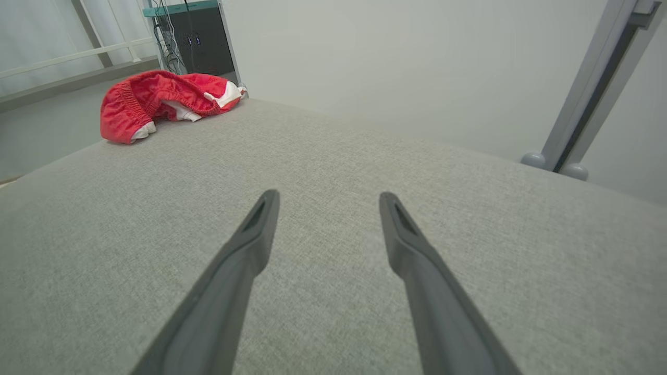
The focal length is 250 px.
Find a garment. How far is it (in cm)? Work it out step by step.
Location: (161, 101)
Edges: (100, 120), (225, 78)
Apparent span = √((225 − 100)² + (120 − 78)²) = 132 px
Real span ≈ 21.1 cm
Distance from the camera = focal length × real span ÷ apparent span = 250 × 21.1 ÷ 132 = 40.0 cm
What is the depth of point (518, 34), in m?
0.417
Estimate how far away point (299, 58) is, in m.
0.748
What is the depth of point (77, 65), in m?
2.211
